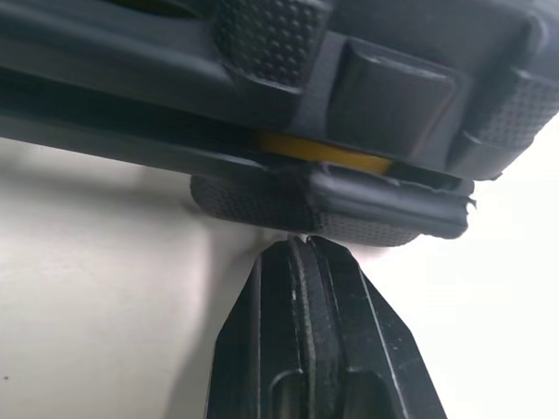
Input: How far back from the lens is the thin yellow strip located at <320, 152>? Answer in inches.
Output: 2.5 in.
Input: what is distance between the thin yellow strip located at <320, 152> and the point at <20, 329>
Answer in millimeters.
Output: 71 mm.
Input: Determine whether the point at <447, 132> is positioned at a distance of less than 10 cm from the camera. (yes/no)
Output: Yes.
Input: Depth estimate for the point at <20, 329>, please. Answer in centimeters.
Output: 7.5 cm.
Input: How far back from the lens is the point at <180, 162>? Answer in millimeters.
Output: 68 mm.
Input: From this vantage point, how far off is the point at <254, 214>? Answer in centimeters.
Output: 8.8 cm.
